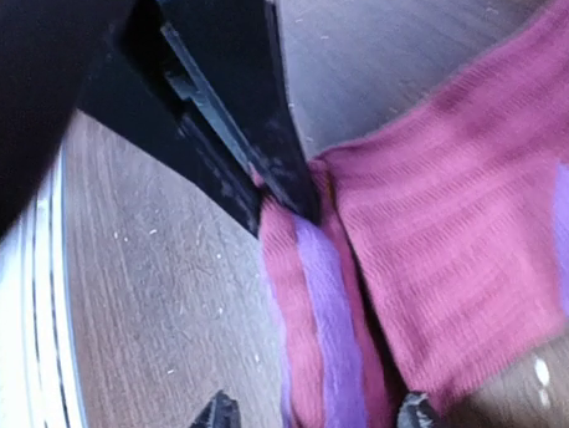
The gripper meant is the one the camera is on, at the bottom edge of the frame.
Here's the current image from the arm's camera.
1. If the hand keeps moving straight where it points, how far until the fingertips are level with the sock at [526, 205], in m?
0.020 meters
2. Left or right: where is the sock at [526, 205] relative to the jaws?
right
